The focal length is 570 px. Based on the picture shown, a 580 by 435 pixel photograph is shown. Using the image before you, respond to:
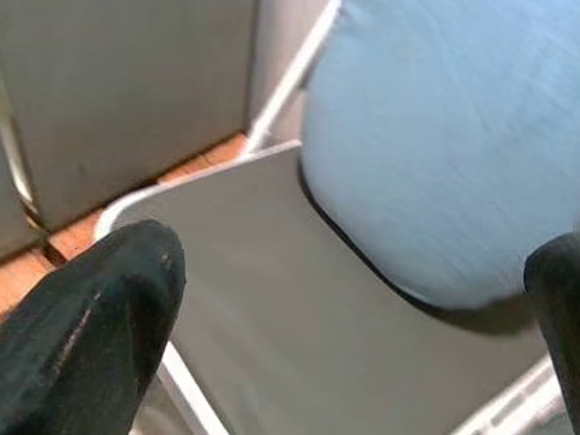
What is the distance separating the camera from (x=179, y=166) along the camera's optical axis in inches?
37.63

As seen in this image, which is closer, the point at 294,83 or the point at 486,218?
the point at 486,218

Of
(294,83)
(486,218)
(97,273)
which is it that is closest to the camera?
(97,273)

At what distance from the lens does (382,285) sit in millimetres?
554

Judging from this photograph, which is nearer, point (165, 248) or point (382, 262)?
point (165, 248)

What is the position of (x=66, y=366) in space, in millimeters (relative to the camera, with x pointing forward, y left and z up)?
(65, 25, -17)

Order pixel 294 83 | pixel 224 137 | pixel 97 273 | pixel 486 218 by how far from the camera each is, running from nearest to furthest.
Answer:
pixel 97 273, pixel 486 218, pixel 294 83, pixel 224 137

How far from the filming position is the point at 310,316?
521 millimetres

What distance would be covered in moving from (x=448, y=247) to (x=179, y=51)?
1.748 feet

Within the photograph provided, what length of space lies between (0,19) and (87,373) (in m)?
0.653

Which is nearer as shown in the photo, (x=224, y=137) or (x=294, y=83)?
(x=294, y=83)

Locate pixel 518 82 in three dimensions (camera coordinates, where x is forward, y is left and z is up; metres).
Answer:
(0.416, -0.168, 0.099)

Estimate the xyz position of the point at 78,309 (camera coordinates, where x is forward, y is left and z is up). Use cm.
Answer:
(7.0, 2.6, -1.1)

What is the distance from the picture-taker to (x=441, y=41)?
451 millimetres

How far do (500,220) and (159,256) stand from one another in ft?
1.322

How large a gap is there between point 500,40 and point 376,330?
0.873 feet

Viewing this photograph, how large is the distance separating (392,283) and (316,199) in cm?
11.4

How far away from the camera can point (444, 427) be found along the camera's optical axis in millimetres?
467

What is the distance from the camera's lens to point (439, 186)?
46.9 centimetres

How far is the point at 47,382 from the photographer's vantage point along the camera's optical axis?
62mm

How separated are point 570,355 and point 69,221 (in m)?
0.859

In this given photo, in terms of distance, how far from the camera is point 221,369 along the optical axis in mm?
475

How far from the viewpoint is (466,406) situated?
0.483 m
